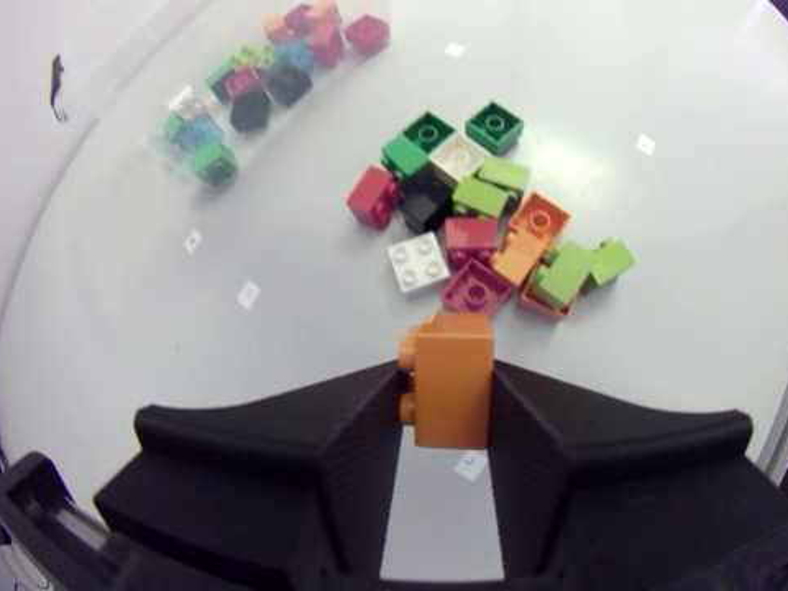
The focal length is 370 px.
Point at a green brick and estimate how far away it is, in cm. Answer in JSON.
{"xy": [562, 273], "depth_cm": 19.0}
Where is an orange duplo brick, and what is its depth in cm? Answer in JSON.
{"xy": [514, 261], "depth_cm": 21.6}
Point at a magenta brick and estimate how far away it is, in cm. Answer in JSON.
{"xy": [478, 289], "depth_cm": 22.7}
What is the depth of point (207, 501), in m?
0.033
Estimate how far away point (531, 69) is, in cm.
29.9
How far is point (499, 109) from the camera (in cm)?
26.1
